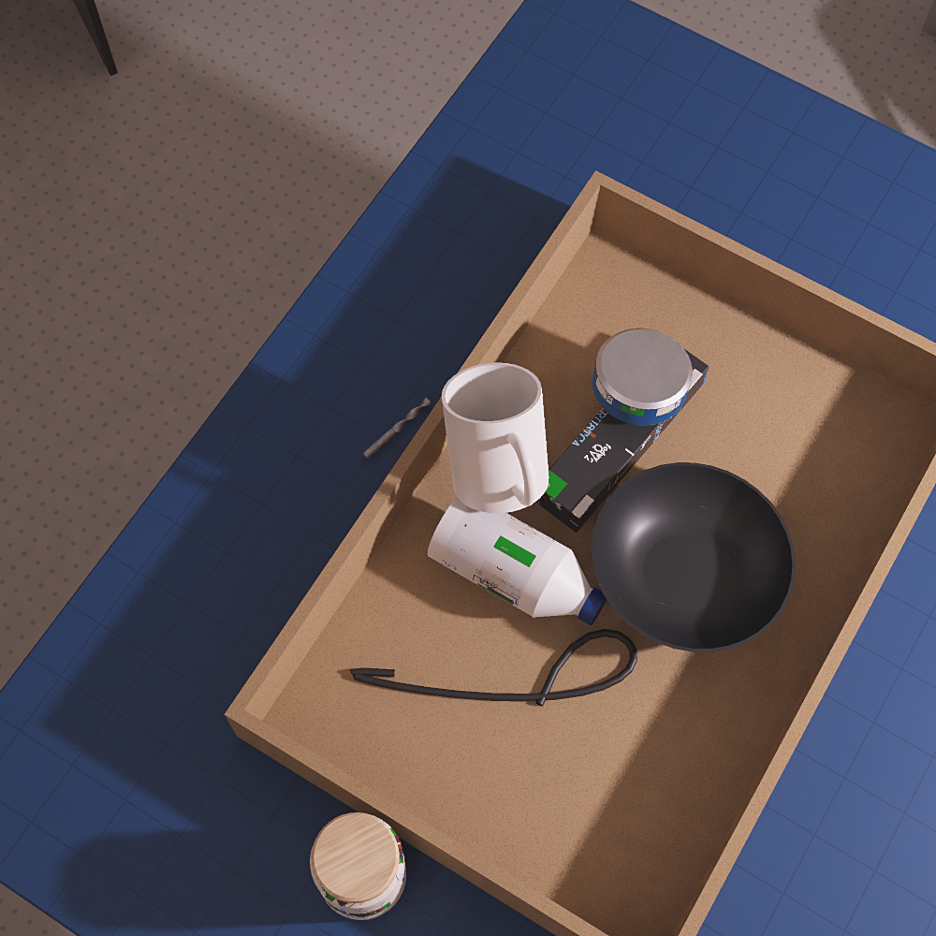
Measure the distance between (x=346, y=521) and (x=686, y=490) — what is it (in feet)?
0.989

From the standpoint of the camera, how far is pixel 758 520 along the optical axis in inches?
52.83

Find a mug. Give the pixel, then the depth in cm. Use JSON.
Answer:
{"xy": [496, 448], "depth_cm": 124.6}

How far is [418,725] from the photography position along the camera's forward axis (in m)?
1.297

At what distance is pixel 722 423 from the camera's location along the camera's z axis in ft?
4.617

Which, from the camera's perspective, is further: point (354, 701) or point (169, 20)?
point (169, 20)

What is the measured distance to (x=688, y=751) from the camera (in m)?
1.290

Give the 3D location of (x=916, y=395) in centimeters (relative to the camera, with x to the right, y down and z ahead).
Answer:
(41.3, -6.7, 141.9)

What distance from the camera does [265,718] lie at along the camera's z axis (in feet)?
4.260

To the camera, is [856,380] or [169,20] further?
[169,20]

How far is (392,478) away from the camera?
4.286 feet

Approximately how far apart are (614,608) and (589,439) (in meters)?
0.164

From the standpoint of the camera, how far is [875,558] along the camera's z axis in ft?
4.388

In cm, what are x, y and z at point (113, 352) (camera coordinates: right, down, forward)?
(-56.4, -18.4, 245.5)

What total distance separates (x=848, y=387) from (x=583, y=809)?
18.22 inches

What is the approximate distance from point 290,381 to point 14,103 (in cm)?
146.6

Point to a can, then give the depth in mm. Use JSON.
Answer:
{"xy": [641, 376], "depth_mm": 1338}

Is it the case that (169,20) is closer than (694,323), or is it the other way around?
(694,323)

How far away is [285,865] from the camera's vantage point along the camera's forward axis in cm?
125.4
